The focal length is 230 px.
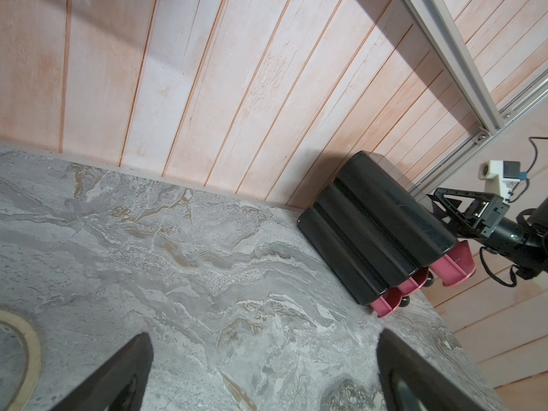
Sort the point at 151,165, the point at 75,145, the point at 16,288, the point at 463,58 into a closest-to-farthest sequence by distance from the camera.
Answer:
the point at 16,288
the point at 75,145
the point at 151,165
the point at 463,58

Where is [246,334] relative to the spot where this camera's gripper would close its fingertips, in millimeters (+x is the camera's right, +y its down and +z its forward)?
(-28, 88, 169)

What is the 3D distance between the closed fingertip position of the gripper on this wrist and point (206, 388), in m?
0.166

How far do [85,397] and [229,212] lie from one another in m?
0.333

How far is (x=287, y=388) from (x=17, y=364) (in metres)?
0.234

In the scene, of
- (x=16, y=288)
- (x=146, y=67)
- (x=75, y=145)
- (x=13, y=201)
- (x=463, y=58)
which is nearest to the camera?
(x=16, y=288)

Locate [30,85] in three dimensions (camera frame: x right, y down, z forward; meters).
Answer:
(-0.276, -0.128, 0.251)

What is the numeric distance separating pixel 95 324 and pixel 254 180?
33.7cm

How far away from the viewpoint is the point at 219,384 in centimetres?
21.5

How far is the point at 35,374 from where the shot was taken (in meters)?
0.149

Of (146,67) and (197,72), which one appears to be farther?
(197,72)

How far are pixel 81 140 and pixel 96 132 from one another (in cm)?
2.2

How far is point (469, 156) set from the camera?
639 mm

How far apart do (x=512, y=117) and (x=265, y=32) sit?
0.646 metres

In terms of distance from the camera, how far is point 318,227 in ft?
1.479

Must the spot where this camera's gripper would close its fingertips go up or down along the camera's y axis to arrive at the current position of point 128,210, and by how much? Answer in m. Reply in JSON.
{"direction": "up", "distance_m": 0.047}

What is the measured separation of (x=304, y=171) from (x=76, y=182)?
0.395 m

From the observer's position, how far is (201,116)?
350 mm

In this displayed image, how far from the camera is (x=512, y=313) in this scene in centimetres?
55.6

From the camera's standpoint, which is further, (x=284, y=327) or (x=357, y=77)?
(x=357, y=77)

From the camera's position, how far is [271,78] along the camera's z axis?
1.161 feet

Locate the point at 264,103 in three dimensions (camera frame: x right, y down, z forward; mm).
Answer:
(-17, -154, 375)

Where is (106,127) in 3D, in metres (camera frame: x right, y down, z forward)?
(-0.231, -0.101, 0.307)

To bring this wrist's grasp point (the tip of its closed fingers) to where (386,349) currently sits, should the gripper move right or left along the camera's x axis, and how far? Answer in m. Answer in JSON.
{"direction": "right", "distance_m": 0.047}

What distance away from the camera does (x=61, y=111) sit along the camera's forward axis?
277 mm

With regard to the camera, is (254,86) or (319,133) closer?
(254,86)

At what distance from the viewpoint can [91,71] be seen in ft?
0.868
